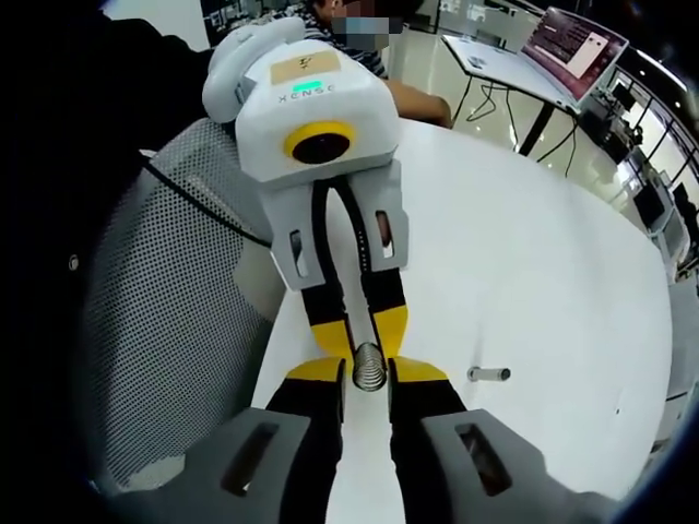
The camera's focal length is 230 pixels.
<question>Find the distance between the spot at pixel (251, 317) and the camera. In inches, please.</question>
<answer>8.8</answer>
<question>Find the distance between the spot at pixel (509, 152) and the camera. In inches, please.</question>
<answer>13.7</answer>
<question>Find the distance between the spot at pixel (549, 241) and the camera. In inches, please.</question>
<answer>10.3</answer>
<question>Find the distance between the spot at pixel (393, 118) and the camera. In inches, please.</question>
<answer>3.1</answer>
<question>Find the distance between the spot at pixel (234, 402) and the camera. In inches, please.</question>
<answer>7.7</answer>
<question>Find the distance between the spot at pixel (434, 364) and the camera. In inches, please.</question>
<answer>7.9</answer>
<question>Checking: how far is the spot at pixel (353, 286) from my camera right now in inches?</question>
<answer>9.4</answer>
